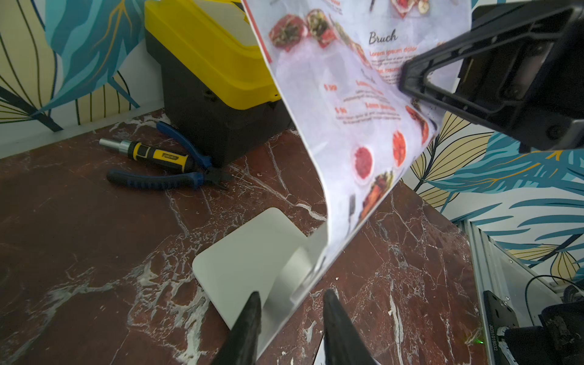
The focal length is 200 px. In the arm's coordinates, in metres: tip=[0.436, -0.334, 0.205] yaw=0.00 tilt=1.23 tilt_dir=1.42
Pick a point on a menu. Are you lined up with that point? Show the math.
Menu: at (337, 47)
Spot straight below the gripper: (291, 297)
Offset right in the image ≈ -0.007 m, after correcting for the viewing angle (in raw pixels, the point is right of the landing spot)
Offset up in the image ≈ 0.091 m
Image right, in the arm's axes = (cos(yaw), sin(yaw)) = (cos(0.00), sin(0.00)) = (1.000, 0.000)
Image up, in the arm's axes = (-sin(yaw), cos(yaw)) = (0.000, 1.000)
Move = offset right × image right + offset up × image up = -0.007 × (1.000, 0.000) + 0.091 × (0.000, 1.000) = (-0.007, 0.091) m
Target = tip + move = (0.436, -0.334) + (-0.007, 0.091) = (0.429, -0.243) m
Length of the move = √((-0.007)² + 0.091²) = 0.091 m
Lined up (within 0.02 m)? 0.091 ≥ 0.02, so no
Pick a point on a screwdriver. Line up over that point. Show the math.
Screwdriver: at (138, 152)
Spot straight below the gripper: (291, 297)
Offset right in the image ≈ -0.162 m
Offset up in the image ≈ 0.190 m
Image right, in the arm's axes = (cos(yaw), sin(yaw)) = (cos(0.00), sin(0.00)) = (1.000, 0.000)
Image up, in the arm's axes = (-sin(yaw), cos(yaw)) = (0.000, 1.000)
Move = offset right × image right + offset up × image up = -0.162 × (1.000, 0.000) + 0.190 × (0.000, 1.000) = (-0.162, 0.190) m
Target = tip + move = (0.436, -0.334) + (-0.162, 0.190) = (0.274, -0.144) m
Length of the move = √((-0.162)² + 0.190²) = 0.250 m
Lined up to begin with (within 0.02 m)? 0.250 ≥ 0.02, so no
